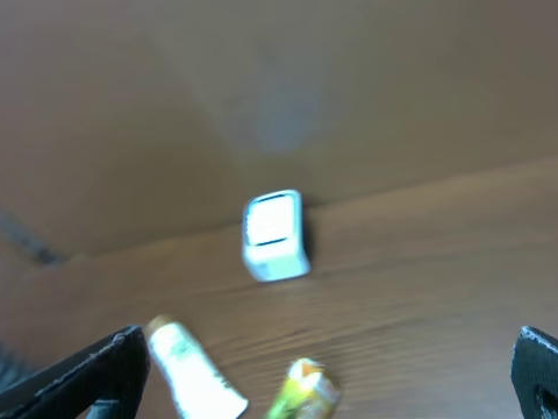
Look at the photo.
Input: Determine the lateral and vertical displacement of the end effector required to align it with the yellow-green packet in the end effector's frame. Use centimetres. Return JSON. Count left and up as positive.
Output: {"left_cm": 2.4, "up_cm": -27.8}
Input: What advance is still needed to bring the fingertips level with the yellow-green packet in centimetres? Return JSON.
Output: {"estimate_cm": 20.4}
